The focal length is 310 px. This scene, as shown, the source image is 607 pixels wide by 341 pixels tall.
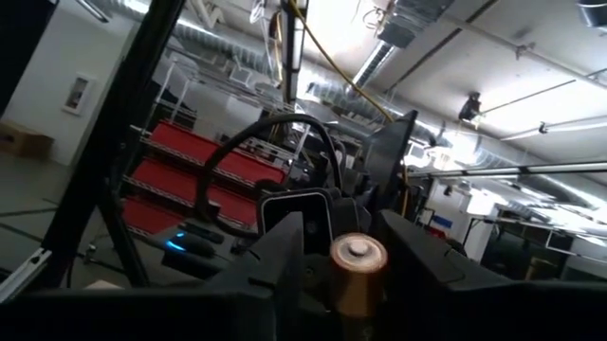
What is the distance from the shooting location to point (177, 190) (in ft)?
7.747

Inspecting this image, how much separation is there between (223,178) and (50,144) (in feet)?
11.298

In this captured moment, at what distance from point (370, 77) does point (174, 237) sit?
3.552m

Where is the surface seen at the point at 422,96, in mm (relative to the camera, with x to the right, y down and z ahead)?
(1607, -1047, 4239)

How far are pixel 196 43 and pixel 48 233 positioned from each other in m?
4.732

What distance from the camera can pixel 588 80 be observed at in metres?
2.778

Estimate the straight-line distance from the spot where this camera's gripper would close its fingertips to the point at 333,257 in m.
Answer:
0.023

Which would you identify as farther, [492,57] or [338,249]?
[492,57]

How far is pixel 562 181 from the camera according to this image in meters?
4.330

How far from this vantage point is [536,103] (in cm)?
346.5

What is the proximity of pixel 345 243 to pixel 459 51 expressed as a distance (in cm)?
371.0

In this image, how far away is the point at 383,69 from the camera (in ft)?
13.252

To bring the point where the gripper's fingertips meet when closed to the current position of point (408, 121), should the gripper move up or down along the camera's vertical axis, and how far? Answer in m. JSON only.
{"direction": "up", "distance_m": 0.160}

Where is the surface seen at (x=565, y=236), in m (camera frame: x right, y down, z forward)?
(3.907, 0.973, 4.582)

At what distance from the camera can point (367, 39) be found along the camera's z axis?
334.7 cm

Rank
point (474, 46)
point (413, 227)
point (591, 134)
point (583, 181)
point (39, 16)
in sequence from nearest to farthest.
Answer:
1. point (413, 227)
2. point (39, 16)
3. point (474, 46)
4. point (591, 134)
5. point (583, 181)

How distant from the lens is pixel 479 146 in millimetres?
4341

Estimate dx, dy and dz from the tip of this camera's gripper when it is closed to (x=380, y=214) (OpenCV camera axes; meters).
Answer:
(0.013, -0.005, -0.010)

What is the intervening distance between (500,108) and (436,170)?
55.26 inches

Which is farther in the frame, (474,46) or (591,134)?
(591,134)

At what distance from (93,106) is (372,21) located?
3967mm

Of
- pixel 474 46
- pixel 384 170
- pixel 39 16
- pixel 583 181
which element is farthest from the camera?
pixel 583 181

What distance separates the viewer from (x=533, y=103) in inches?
137.26

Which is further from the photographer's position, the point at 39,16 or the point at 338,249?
the point at 39,16

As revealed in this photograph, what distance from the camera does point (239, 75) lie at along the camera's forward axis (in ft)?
14.841

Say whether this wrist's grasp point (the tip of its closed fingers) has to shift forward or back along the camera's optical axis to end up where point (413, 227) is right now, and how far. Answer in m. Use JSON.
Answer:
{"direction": "back", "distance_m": 0.022}

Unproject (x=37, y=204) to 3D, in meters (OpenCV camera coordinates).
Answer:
(-2.563, 0.309, 2.901)
